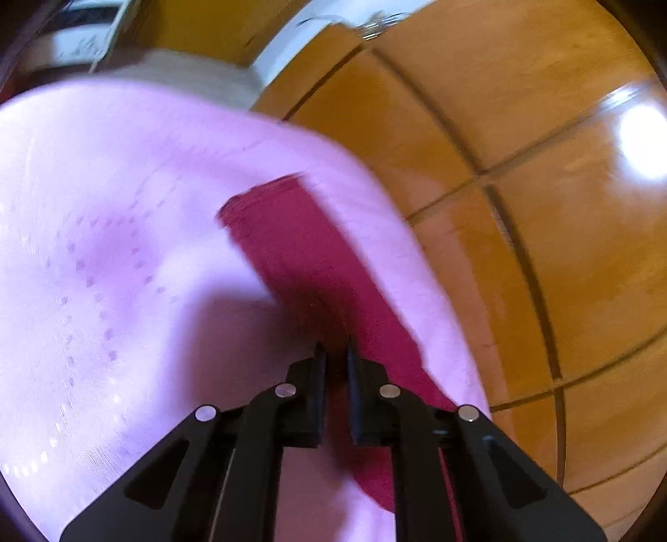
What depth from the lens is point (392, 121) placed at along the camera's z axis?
0.381m

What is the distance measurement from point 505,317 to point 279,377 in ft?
1.233

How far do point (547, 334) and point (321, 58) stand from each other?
704mm

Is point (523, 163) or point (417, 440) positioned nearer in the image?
point (417, 440)

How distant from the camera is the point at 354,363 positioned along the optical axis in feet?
0.303

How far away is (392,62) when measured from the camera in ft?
1.121

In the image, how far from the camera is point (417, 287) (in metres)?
0.269

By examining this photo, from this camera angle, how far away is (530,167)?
0.267m

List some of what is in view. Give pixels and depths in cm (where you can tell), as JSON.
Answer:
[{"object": "beige cloth", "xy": [187, 71]}, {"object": "sheet", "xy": [105, 250]}, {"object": "garment", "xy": [291, 250], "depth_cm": 14.4}]

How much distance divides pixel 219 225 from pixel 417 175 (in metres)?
0.353

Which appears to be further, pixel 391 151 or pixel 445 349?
pixel 391 151

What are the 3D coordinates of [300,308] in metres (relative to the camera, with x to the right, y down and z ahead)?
(-0.017, 0.016, 0.138)

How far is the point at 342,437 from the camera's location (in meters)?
0.117

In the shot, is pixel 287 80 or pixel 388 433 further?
pixel 287 80

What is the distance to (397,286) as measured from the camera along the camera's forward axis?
0.238 m

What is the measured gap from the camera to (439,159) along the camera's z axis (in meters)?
0.352

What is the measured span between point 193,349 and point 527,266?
41.3 centimetres

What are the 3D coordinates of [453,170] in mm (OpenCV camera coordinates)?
(190, -170, 344)
